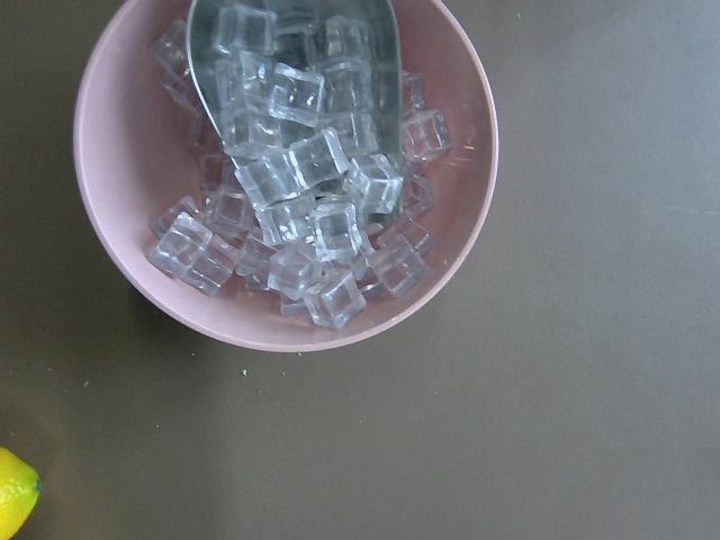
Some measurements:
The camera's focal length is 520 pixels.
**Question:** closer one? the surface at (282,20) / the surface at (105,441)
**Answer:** Looks like the surface at (282,20).

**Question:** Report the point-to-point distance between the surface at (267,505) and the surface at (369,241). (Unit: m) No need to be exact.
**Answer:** roughly 0.20 metres

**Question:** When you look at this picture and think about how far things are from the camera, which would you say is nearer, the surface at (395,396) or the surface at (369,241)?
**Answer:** Pretty sure it's the surface at (369,241).

